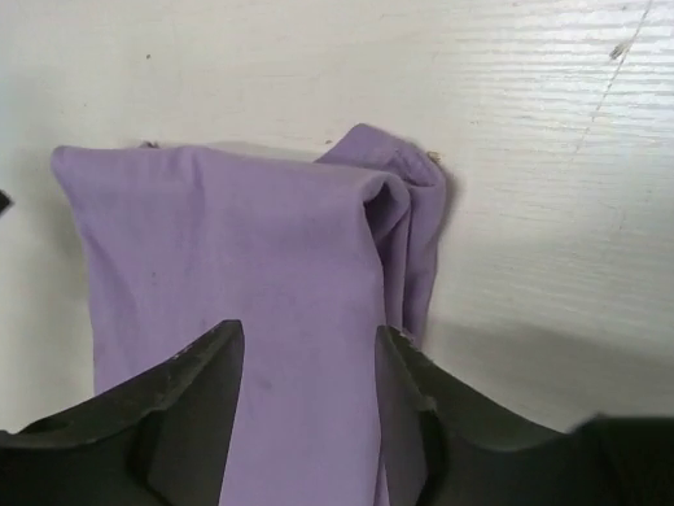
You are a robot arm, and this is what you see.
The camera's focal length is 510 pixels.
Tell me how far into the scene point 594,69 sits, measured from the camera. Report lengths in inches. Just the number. 6.9
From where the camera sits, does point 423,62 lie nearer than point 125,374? yes
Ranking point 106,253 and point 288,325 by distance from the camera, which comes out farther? point 106,253
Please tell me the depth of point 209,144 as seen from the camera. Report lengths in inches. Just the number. 11.8
